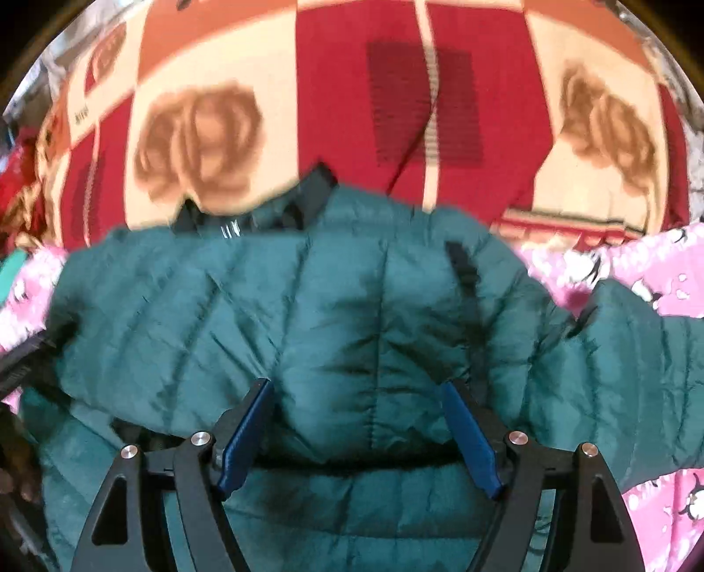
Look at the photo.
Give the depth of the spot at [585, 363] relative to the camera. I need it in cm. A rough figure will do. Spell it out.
Ten centimetres.
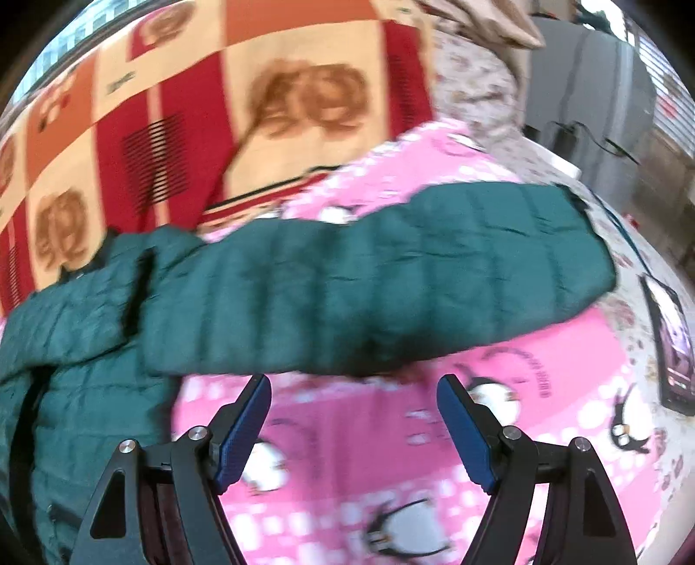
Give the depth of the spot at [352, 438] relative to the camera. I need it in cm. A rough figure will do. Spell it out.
Nineteen centimetres.
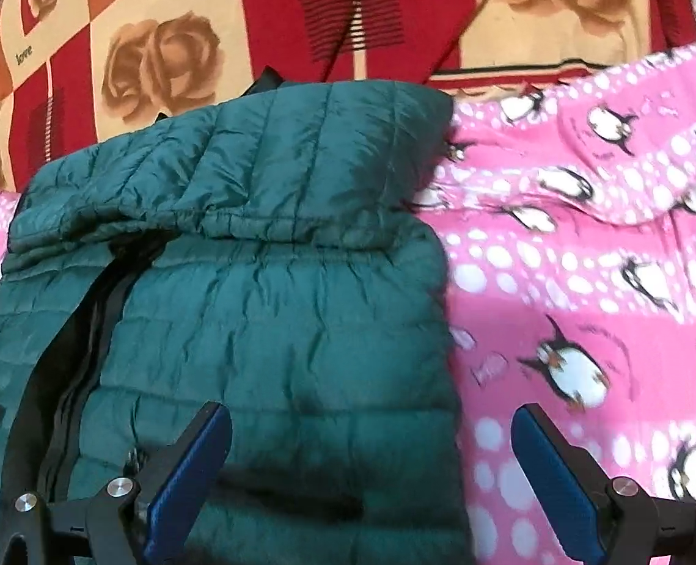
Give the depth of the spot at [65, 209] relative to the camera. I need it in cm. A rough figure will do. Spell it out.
Twenty-five centimetres.
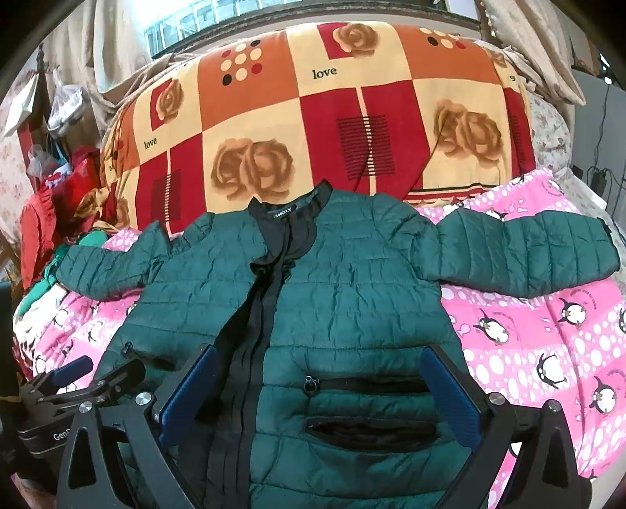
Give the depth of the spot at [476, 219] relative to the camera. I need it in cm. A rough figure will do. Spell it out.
Thirty-two centimetres.
